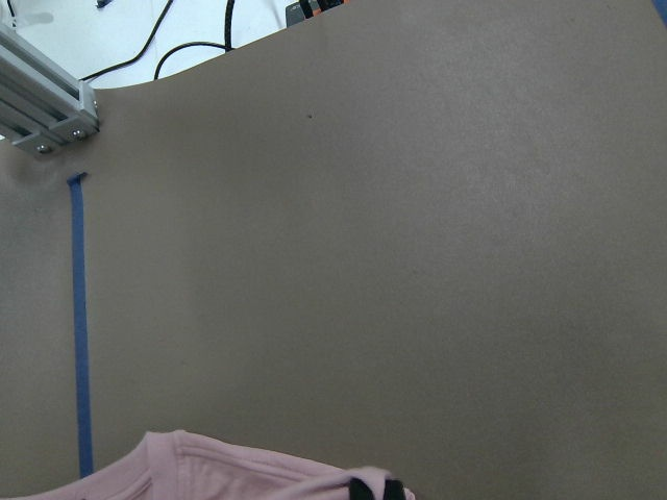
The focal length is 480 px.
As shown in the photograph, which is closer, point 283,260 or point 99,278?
point 283,260

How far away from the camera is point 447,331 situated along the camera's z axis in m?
0.257

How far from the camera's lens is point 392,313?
0.268 metres

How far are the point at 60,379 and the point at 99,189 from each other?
0.445 feet

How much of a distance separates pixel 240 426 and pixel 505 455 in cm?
14.2

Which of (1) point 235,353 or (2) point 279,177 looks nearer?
(1) point 235,353

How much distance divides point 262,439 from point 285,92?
8.77 inches

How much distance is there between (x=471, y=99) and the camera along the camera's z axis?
0.290 m

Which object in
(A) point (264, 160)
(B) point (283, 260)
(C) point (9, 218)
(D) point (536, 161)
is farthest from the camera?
(C) point (9, 218)

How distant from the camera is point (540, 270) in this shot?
0.252 m

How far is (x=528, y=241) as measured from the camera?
25.8 cm

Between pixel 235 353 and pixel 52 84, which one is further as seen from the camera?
pixel 52 84

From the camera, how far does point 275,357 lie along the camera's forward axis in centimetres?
27.9

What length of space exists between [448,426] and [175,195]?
22.8 cm

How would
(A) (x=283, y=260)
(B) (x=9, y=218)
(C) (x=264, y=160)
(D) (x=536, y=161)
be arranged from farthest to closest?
(B) (x=9, y=218), (C) (x=264, y=160), (A) (x=283, y=260), (D) (x=536, y=161)

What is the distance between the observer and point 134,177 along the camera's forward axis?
34.7 centimetres

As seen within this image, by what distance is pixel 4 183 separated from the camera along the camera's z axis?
384 mm

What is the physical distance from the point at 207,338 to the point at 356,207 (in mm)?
121

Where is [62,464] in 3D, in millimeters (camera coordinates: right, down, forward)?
(-170, 134, 299)

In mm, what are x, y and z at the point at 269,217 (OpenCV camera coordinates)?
(-42, -20, 307)

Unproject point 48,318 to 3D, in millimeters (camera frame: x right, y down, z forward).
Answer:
(-199, 49, 334)

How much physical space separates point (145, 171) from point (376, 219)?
0.176 meters

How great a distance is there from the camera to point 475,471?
0.769ft
